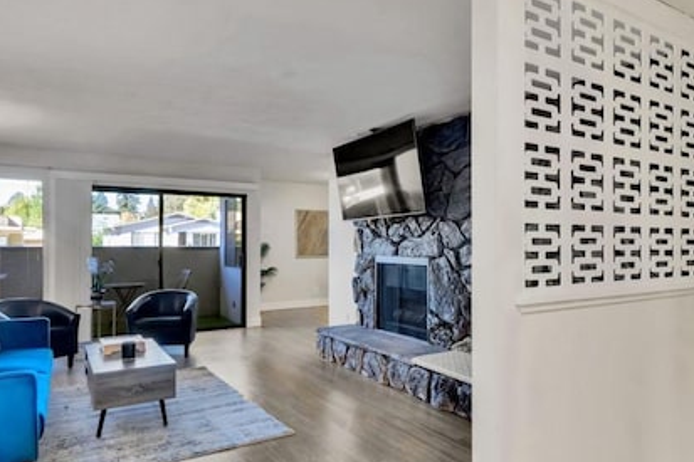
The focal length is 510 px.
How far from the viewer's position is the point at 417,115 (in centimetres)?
457

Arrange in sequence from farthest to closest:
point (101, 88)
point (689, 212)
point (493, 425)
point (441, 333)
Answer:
point (441, 333) → point (101, 88) → point (689, 212) → point (493, 425)

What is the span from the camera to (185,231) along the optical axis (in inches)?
291

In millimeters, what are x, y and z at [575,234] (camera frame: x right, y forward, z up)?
(924, 1995, -14)

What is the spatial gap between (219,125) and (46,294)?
3273mm

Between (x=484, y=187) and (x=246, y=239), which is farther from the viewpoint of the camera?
(x=246, y=239)

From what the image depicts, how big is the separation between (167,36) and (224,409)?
2.58 meters

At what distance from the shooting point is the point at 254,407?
12.6 feet

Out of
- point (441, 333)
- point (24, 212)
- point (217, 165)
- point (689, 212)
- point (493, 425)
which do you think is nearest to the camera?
point (493, 425)

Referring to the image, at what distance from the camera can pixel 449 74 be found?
3451 millimetres

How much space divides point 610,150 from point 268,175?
22.8 ft

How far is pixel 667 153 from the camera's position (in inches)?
93.4

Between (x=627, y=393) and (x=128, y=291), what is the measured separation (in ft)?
21.1

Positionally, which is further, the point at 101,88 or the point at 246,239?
the point at 246,239

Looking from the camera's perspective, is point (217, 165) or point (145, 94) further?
point (217, 165)

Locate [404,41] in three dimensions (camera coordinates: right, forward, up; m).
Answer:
(0.33, 2.90, 1.08)

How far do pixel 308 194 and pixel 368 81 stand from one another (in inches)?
234

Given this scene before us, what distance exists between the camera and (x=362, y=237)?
20.0ft

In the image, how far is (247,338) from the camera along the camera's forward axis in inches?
260

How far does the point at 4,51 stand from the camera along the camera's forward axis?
3134mm

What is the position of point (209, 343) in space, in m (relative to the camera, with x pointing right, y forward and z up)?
(-1.69, 6.34, -1.40)

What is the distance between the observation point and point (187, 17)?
2.63 m

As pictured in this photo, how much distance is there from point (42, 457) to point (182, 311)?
9.11ft
